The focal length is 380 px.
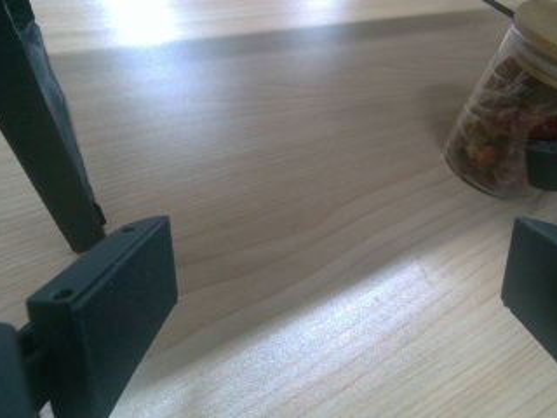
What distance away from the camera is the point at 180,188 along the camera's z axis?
0.804 feet

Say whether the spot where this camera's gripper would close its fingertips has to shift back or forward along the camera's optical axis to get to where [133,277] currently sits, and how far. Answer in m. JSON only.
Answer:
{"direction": "back", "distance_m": 0.033}

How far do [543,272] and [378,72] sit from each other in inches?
13.11

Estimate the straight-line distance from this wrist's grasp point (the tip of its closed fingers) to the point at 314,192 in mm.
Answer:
143

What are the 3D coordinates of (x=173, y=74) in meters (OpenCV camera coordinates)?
(-0.089, -0.115, 0.329)

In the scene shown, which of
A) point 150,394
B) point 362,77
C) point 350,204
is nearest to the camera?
point 150,394

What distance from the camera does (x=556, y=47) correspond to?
0.20 meters

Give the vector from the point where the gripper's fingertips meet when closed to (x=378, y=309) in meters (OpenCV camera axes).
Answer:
(0.036, 0.046, 0.088)

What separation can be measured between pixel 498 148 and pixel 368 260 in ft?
0.42

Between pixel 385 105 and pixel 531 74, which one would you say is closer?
pixel 531 74

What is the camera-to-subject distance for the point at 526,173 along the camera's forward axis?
251mm

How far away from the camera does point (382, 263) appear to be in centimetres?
22.0

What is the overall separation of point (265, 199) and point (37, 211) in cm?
13.0

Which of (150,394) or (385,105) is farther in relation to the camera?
(385,105)

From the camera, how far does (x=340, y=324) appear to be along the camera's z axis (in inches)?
7.59

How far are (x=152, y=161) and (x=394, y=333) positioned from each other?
18.6cm

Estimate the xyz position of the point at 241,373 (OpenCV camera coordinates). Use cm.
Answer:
(-1.7, 7.5, 17.4)

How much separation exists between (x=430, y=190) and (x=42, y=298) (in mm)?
251

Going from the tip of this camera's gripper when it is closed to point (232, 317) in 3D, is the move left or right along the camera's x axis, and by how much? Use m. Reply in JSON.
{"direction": "left", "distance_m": 0.041}

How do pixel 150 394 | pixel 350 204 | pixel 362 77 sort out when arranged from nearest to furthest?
pixel 150 394 < pixel 350 204 < pixel 362 77

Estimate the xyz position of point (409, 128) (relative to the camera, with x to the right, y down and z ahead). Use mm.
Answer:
(112, -69, 313)

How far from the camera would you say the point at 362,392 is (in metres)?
0.17

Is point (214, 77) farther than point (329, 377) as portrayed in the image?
Yes

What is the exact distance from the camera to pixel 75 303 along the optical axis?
0.06 metres

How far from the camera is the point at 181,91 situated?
1.031 ft

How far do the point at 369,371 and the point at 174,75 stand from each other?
0.28 metres

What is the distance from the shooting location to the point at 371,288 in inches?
8.18
